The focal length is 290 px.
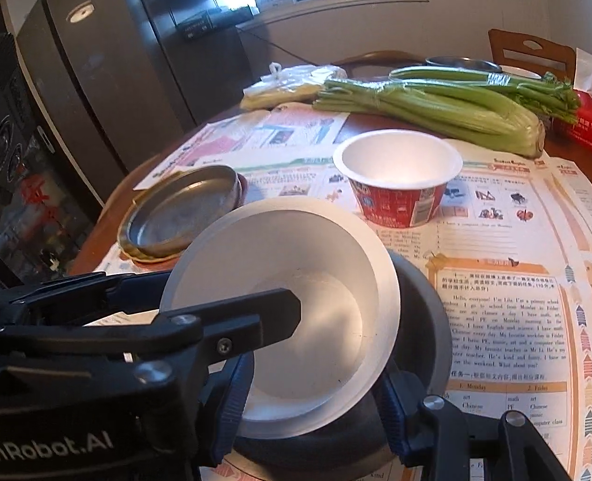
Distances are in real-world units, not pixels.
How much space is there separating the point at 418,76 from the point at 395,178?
0.33 metres

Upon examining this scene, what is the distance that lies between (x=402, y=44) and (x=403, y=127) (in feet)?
3.46

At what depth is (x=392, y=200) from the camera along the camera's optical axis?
0.20 metres

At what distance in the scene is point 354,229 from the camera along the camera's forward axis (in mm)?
118

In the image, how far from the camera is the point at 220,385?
8.1 cm

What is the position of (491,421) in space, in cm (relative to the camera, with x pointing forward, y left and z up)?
(5.7, -5.7, -5.1)

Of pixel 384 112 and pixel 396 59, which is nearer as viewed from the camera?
pixel 384 112

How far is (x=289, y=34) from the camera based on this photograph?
1.16 metres

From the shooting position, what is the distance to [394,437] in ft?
0.21

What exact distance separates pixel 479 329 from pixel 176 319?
0.17 metres

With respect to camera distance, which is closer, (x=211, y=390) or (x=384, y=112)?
(x=211, y=390)

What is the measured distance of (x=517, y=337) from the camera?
0.14 metres

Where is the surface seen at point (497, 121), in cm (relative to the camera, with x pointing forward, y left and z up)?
(26.1, -23.6, 15.2)

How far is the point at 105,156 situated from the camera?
1.16 m

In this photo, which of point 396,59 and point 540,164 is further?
point 396,59

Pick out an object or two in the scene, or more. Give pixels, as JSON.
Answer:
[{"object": "fridge", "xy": [94, 63]}]

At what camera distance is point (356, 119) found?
43.8cm

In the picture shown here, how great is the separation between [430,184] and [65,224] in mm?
1960
